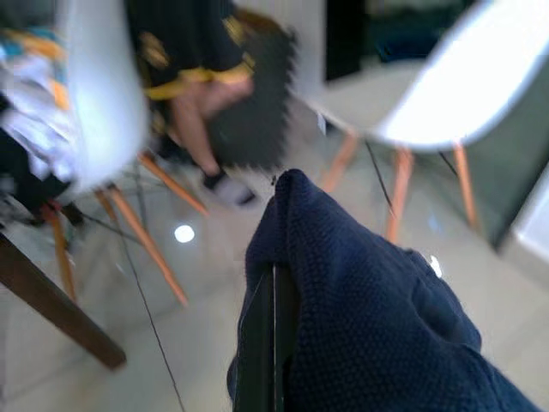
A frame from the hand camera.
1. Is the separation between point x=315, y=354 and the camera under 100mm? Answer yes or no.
yes
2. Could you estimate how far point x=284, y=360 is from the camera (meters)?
It's 0.067m away.
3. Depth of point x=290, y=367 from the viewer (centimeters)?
I'd say 6.6cm.
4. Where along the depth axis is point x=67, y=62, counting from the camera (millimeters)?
Its depth is about 557mm.
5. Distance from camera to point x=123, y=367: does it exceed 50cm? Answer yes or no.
yes
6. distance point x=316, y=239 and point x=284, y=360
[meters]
My estimate is 0.028m.
